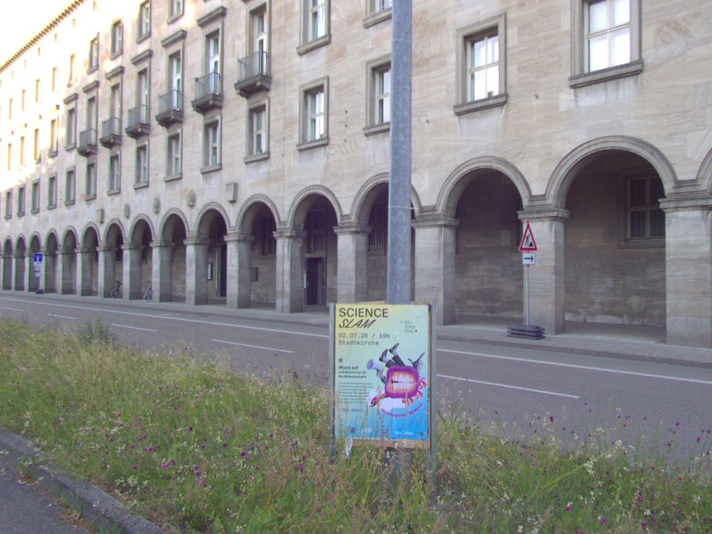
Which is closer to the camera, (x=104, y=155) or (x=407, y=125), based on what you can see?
(x=407, y=125)

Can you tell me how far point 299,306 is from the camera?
22.1 m

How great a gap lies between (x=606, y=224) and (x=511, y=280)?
3.64 meters

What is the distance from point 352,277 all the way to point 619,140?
9739mm

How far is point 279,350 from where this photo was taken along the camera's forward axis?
11.7 metres

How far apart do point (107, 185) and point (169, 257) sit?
8.19m

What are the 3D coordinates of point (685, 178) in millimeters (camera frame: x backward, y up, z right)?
(-12110, 1985, 7588)

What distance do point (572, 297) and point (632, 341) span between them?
442 cm

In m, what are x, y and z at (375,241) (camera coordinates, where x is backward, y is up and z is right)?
(-23.43, 1.08, 0.84)

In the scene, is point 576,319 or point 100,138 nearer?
point 576,319

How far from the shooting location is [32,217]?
1728 inches

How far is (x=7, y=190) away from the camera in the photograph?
48814mm

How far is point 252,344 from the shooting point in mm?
12899

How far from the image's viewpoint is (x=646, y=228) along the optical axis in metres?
16.0

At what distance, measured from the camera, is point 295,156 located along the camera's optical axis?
70.9 feet

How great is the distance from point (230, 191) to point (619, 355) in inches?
710

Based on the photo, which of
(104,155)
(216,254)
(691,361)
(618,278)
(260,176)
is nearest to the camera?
(691,361)

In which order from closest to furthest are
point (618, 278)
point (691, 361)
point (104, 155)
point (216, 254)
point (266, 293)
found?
1. point (691, 361)
2. point (618, 278)
3. point (266, 293)
4. point (216, 254)
5. point (104, 155)

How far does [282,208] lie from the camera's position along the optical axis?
22172 millimetres

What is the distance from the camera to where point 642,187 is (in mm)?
15990

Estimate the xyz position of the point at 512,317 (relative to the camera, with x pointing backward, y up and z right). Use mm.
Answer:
(-18718, -1711, 5487)

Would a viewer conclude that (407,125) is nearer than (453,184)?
Yes

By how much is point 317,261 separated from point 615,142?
16009mm
